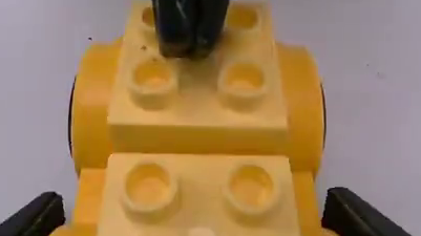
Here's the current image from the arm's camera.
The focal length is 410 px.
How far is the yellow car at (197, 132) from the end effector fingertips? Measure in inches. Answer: 1.2 inches.
